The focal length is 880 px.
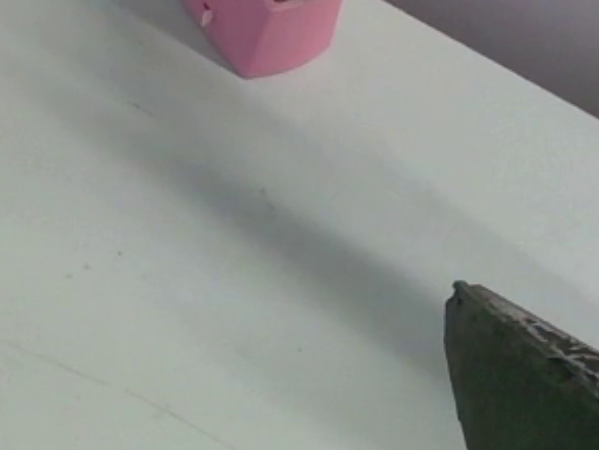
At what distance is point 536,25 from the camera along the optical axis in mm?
797

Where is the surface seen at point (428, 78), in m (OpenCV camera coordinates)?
(0.103, -0.120, 0.736)

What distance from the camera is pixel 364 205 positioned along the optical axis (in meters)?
0.642

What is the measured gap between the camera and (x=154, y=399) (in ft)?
1.674

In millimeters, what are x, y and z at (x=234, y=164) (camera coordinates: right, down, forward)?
(-48, -43, 624)

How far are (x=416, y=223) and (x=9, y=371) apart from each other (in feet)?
1.001

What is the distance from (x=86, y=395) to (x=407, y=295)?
9.02 inches

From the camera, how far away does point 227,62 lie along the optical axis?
67.8 centimetres

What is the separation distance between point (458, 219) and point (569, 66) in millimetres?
239

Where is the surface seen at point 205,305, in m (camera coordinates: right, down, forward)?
(-0.061, 0.051, 0.555)

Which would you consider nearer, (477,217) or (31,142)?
(31,142)

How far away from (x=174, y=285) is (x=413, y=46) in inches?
12.76

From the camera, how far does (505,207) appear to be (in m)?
0.683

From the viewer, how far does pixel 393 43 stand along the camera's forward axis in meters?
0.747

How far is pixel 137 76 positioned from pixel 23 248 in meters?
0.172

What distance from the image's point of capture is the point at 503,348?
12.6 centimetres

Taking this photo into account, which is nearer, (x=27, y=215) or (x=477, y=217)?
(x=27, y=215)

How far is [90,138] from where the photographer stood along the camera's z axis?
0.597 m

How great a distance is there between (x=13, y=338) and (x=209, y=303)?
0.406 feet

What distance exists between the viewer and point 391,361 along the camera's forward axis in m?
0.577
